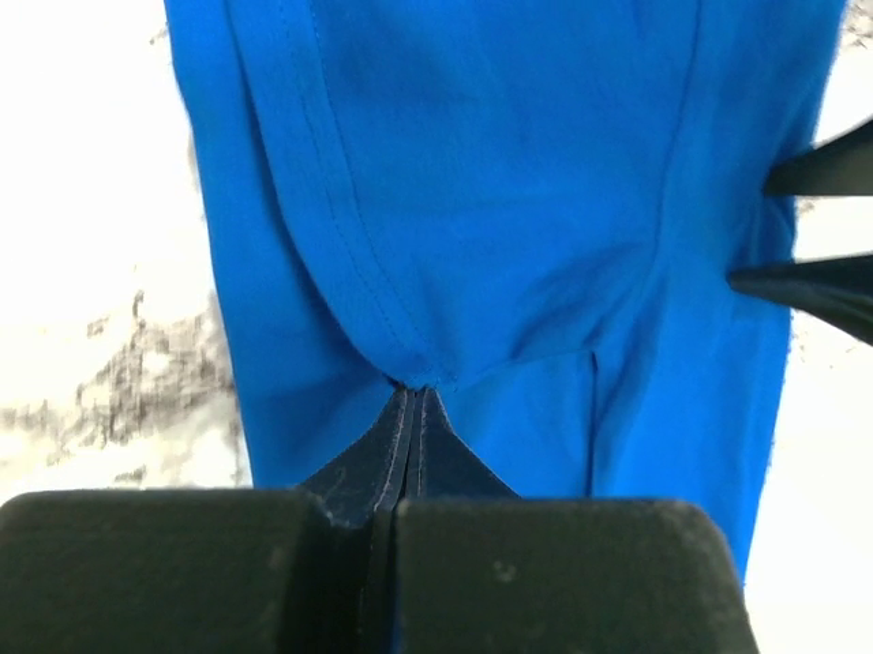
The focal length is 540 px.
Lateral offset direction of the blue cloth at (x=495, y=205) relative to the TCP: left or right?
I'm going with right.

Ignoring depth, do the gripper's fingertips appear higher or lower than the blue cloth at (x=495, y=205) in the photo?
The gripper's fingertips are lower in the photo.

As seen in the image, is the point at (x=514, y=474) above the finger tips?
No.

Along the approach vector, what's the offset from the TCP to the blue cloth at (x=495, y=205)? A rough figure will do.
Close to 5 cm.

